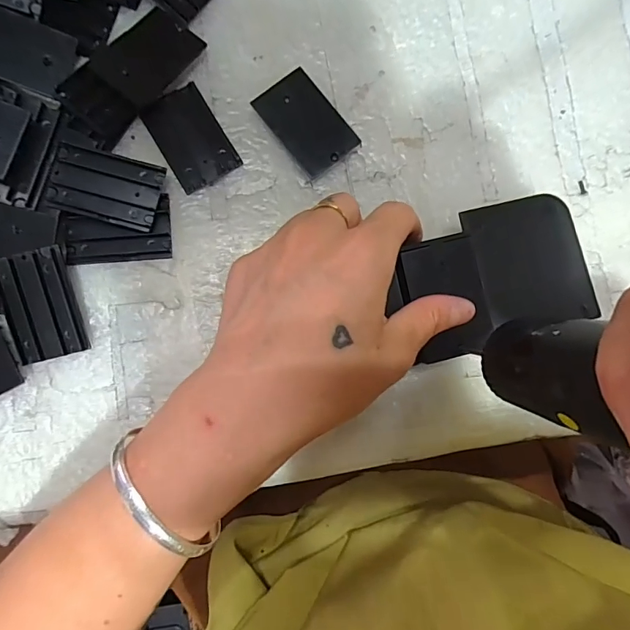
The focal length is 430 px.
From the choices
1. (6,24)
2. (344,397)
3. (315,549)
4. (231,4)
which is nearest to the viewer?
(344,397)

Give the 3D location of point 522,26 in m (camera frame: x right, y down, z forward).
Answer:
(0.124, -0.174, 0.264)

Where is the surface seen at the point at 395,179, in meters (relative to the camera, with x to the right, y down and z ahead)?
(0.046, -0.078, 0.250)

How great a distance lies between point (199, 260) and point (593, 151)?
0.24 meters

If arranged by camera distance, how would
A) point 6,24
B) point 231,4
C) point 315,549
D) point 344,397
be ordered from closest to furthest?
point 344,397, point 6,24, point 231,4, point 315,549

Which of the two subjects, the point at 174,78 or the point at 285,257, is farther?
the point at 174,78

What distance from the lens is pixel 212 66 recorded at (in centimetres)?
24.1

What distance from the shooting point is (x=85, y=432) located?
0.22 meters

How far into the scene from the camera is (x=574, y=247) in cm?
23.5

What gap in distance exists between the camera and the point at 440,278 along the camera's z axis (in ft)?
0.71

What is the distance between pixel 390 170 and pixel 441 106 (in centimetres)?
5.0

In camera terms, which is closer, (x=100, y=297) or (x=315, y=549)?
(x=100, y=297)

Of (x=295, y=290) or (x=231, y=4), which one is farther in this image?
(x=231, y=4)

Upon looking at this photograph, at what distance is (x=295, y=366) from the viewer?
149 mm

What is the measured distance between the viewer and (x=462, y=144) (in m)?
0.26

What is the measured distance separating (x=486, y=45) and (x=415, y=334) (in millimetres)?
194

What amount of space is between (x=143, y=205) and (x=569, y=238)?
0.23m

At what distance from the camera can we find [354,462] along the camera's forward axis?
23.8 centimetres

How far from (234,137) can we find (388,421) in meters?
0.18

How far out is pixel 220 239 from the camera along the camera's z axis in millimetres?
234

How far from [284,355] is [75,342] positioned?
12.9 cm

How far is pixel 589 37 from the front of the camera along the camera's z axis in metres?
0.27

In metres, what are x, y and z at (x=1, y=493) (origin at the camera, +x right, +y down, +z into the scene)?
(-0.159, 0.090, 0.212)
